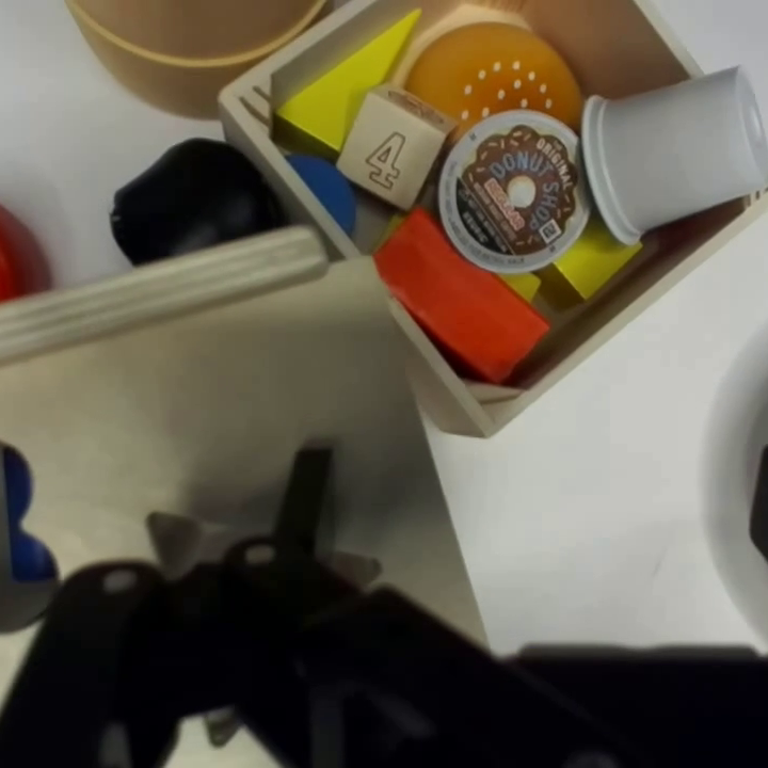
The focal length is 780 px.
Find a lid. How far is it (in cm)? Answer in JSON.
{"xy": [513, 188], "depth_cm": 24.3}
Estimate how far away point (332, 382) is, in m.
0.156
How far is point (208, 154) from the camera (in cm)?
24.7
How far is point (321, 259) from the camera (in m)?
0.153
